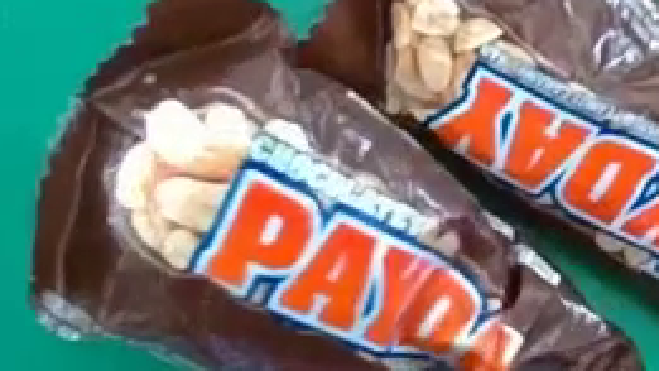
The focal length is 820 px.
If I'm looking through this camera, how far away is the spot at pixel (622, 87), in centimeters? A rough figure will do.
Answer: 10 centimeters
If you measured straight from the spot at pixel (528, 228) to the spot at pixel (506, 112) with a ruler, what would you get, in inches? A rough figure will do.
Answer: 1 inch
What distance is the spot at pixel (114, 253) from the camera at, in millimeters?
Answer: 100 millimeters
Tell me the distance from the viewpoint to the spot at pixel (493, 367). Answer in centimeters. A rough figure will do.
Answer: 10 centimeters
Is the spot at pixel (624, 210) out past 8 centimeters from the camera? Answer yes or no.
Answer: Yes
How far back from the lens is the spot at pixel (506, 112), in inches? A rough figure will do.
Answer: 4 inches
